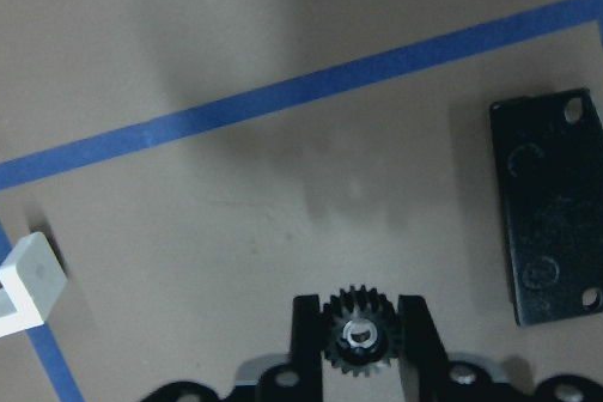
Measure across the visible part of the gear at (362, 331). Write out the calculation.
Physical span ≈ 2.3 cm
Edges: (361, 287), (364, 374)
Apparent span = √((364 − 361)² + (374 − 287)²) = 87 px
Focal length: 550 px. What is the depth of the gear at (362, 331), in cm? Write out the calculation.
Distance from the camera = focal length × physical span / apparent span = 550 × 2.3 / 87 = 14.5 cm
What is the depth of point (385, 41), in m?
0.195
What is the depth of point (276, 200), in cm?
21.0
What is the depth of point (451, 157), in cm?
20.6
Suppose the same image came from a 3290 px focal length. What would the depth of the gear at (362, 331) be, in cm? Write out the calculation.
Distance from the camera = focal length × physical span / apparent span = 3290 × 2.3 / 87 = 87.0 cm
